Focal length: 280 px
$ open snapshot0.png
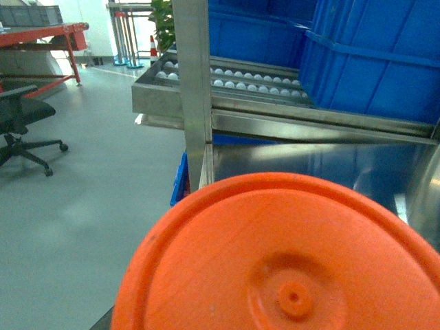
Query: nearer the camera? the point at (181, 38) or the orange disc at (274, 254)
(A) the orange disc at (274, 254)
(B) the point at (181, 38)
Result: (A) the orange disc at (274, 254)
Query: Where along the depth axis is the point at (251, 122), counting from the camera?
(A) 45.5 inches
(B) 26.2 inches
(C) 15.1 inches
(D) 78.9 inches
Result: (B) 26.2 inches
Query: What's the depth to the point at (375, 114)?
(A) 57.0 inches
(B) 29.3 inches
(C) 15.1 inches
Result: (B) 29.3 inches
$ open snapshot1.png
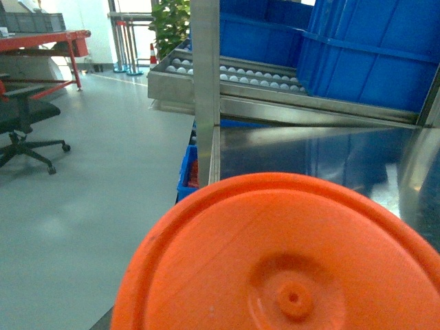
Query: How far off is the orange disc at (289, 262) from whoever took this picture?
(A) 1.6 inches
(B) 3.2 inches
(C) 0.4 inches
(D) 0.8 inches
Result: (B) 3.2 inches
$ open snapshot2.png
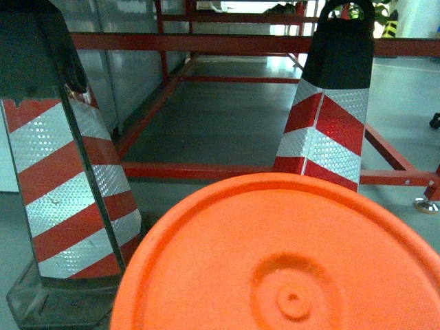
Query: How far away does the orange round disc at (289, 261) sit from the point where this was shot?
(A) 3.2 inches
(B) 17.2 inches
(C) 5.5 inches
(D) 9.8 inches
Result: (C) 5.5 inches
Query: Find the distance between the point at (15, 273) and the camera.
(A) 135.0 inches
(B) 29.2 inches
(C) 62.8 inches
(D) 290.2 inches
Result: (B) 29.2 inches
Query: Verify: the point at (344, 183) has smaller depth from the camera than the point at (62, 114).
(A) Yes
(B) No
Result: (B) No
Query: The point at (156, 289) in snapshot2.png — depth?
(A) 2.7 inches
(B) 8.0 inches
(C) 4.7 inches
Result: (C) 4.7 inches
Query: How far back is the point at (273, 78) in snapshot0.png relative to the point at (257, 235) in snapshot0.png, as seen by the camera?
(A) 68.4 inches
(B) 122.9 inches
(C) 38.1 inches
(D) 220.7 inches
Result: (C) 38.1 inches
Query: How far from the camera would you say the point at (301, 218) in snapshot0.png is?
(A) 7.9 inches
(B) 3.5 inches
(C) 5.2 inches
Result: (B) 3.5 inches
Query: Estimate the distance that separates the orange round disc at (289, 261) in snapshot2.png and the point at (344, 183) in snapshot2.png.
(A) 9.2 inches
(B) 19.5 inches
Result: (B) 19.5 inches
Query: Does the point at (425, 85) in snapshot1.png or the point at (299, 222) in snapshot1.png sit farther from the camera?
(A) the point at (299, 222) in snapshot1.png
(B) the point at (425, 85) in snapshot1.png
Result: (B) the point at (425, 85) in snapshot1.png
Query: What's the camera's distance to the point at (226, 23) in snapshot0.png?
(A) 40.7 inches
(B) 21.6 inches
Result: (A) 40.7 inches
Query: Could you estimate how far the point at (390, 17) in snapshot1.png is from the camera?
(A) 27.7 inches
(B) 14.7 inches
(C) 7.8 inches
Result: (A) 27.7 inches
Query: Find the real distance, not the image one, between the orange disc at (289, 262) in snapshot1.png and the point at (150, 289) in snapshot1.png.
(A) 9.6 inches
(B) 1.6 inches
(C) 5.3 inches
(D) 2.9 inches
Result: (B) 1.6 inches
